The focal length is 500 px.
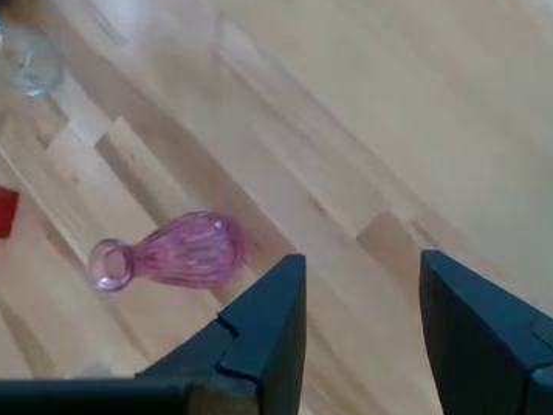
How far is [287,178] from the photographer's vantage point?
450 mm

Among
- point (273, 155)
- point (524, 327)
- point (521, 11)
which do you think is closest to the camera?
point (524, 327)

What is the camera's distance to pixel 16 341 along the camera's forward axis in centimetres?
55.3

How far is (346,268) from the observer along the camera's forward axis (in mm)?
432

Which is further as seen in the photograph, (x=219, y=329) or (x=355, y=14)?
(x=355, y=14)

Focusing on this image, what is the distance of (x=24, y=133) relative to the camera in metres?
0.55

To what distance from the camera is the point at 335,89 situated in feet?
0.94

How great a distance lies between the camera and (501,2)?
0.25 meters

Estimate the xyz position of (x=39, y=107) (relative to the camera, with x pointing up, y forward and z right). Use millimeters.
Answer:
(106, 544, -248)

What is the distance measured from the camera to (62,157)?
533 mm

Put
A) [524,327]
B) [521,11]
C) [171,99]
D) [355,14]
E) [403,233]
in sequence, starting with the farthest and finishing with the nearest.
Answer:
1. [171,99]
2. [403,233]
3. [355,14]
4. [521,11]
5. [524,327]

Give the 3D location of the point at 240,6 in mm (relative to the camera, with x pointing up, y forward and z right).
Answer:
(123, 305, -21)

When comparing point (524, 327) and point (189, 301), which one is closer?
point (524, 327)

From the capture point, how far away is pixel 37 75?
0.52 m

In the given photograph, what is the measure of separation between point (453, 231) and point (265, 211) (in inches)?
8.66

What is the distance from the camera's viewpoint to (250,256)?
463 millimetres

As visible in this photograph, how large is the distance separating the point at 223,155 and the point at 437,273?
39.3cm

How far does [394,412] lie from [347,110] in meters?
0.27

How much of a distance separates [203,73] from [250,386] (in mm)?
452

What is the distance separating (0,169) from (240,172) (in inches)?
11.04

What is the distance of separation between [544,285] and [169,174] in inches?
13.71

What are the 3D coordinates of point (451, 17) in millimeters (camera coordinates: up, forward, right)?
(104, 262, 96)
